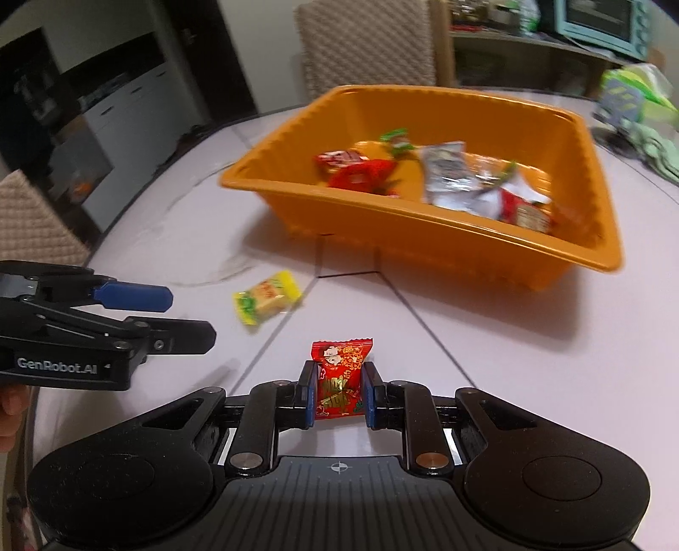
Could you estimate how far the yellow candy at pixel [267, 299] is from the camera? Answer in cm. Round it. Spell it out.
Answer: Twenty-one centimetres
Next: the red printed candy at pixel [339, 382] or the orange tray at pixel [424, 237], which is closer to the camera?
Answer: The red printed candy
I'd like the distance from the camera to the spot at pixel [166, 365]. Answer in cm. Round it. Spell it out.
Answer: Twenty-one centimetres
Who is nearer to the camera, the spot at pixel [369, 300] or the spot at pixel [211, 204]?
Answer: The spot at pixel [369, 300]
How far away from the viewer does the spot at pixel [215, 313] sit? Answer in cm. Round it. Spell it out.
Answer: Twenty-three centimetres
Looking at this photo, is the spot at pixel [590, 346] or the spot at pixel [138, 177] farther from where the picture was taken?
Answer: The spot at pixel [138, 177]
